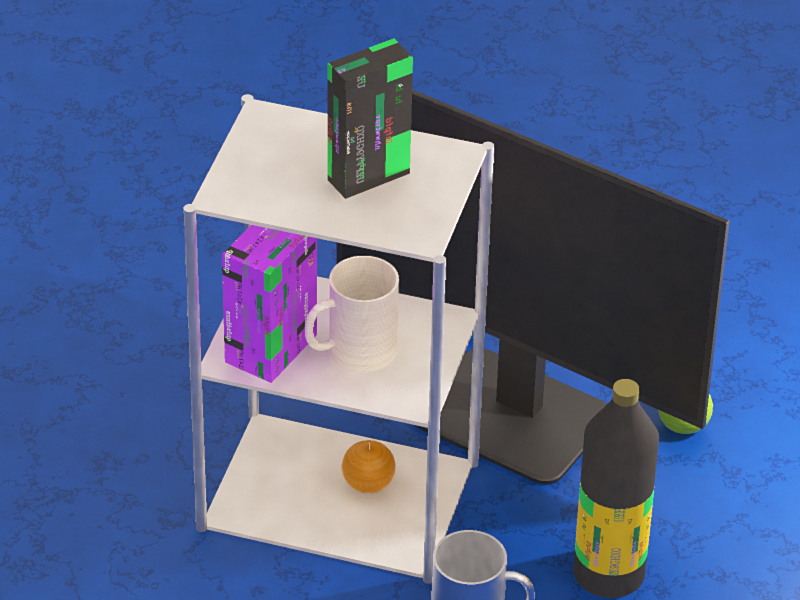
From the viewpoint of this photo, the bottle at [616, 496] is 3.6 m away.
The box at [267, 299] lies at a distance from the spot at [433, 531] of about 0.4 m.
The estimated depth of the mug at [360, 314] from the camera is 3.6 m.
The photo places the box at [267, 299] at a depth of 3.6 m.
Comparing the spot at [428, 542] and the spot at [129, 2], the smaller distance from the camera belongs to the spot at [428, 542].
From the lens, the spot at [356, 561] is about 3.8 m away.
